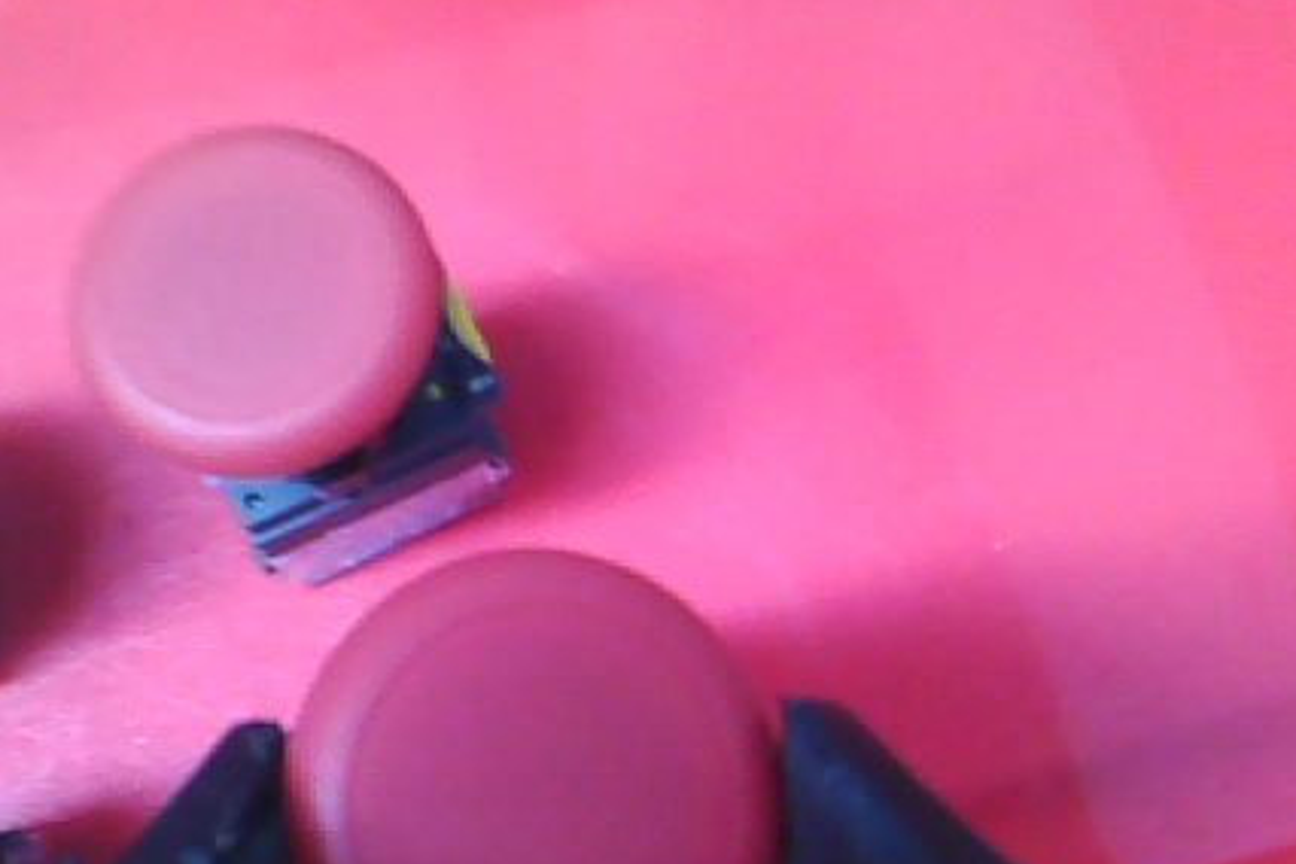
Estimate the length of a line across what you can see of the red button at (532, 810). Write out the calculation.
True span ≈ 3.4 cm
Edge pixels: (295, 842), (775, 778)
Span in pixels = √((775 - 295)² + (842 - 778)²) = 484 px
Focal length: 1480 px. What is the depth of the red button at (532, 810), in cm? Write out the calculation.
Distance = focal length × true span / span in pixels = 1480 × 3.4 / 484 = 10.4 cm
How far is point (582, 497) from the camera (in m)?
0.226
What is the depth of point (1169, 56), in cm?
24.4
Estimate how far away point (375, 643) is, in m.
0.111
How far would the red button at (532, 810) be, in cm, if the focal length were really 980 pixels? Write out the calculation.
Distance = focal length × true span / span in pixels = 980 × 3.4 / 484 = 6.9 cm
